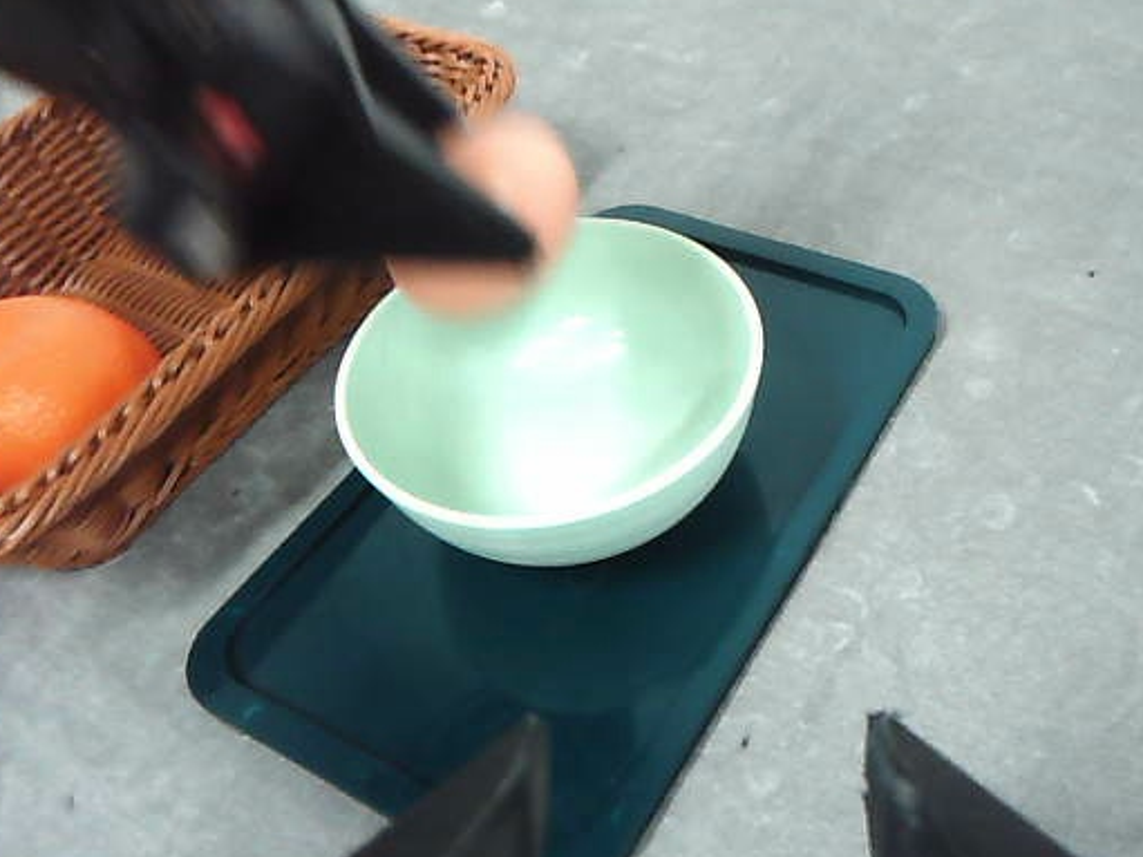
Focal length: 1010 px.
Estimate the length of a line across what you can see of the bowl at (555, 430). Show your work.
Actual size ~ 12.8 cm
Edges: (365, 477), (760, 325)
Size in pixels = sqrt((760 - 365)**2 + (477 - 325)**2) = 423 px
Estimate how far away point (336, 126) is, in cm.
21.6
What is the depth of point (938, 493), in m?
0.349
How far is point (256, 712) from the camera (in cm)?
31.4
